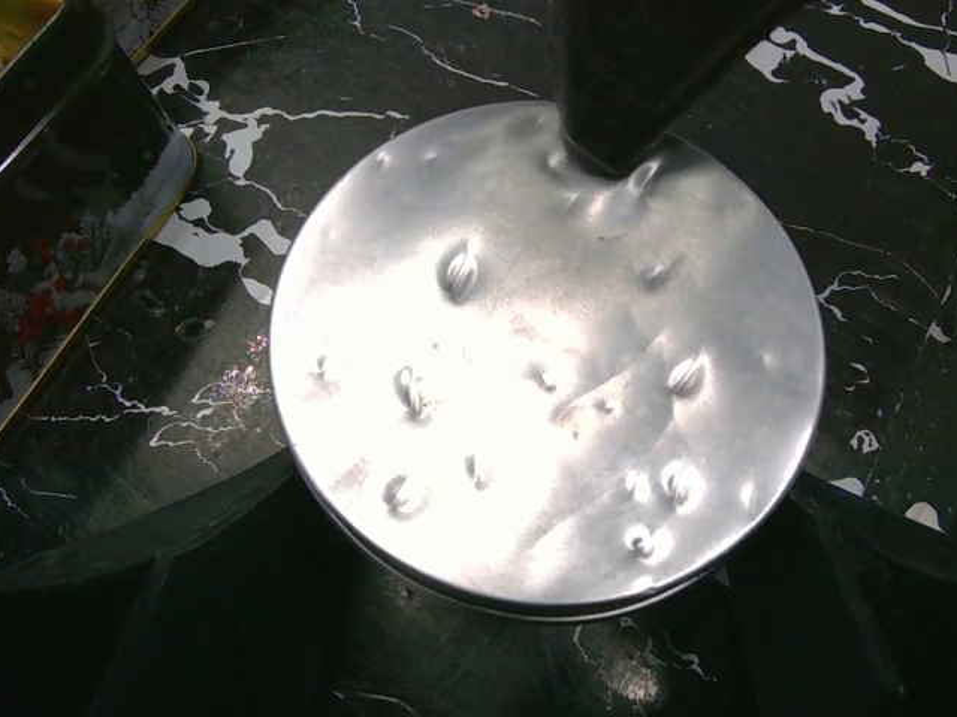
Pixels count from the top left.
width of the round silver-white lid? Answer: The physical width of the round silver-white lid comes out to 79 millimeters.
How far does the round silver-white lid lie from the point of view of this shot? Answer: The round silver-white lid lies at roughly 91 millimeters from the camera.
